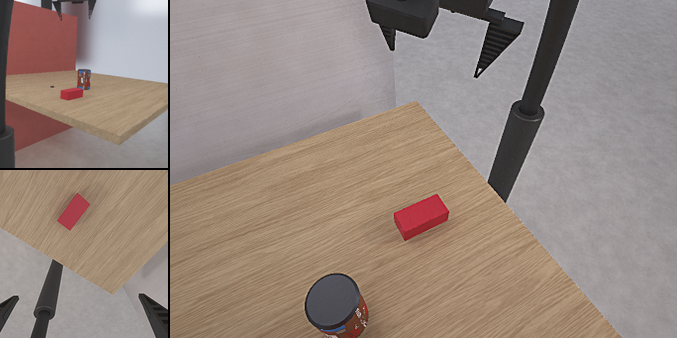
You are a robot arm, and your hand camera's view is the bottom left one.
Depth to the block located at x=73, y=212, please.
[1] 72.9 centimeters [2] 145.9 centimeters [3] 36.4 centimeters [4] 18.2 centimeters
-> 3
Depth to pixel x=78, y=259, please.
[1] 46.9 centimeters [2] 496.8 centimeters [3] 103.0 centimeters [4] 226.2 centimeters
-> 1
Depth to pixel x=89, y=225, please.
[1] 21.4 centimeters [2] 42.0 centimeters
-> 2
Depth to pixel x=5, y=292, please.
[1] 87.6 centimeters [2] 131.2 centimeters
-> 2
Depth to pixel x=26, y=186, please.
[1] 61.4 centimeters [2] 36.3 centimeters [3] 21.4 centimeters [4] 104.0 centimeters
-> 2
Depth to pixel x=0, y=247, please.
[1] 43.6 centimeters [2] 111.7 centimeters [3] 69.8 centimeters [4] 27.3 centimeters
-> 2
